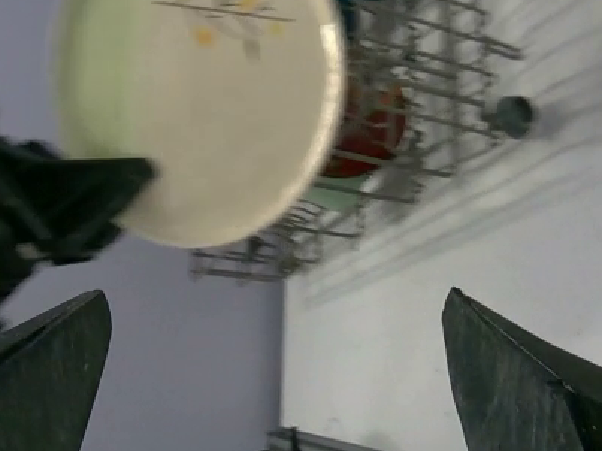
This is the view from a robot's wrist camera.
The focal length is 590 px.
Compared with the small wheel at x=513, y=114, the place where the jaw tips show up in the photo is lower.
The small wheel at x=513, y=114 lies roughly 35.5 centimetres from the fingertips.
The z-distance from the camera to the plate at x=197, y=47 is 38.1 centimetres.
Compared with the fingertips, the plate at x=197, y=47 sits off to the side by 5.9 centimetres left.
